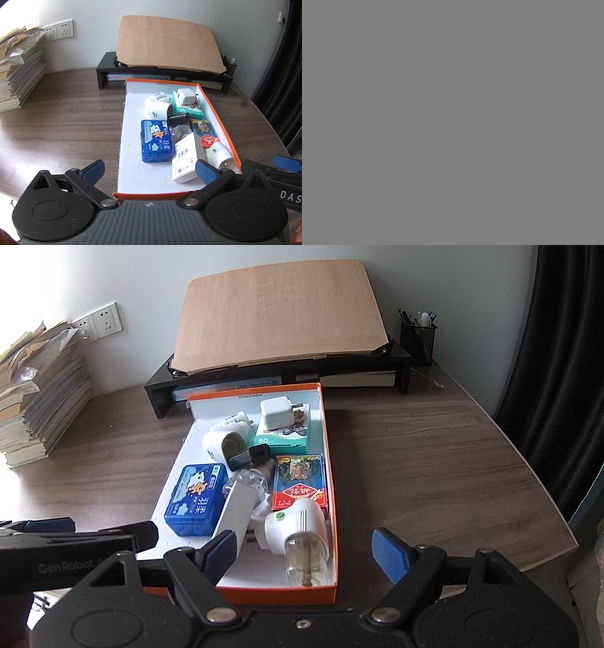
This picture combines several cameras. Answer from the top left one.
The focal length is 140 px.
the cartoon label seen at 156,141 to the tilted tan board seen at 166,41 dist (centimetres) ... 36.6
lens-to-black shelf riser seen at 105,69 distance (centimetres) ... 38.3
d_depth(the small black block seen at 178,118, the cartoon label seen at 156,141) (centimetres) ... 4.6
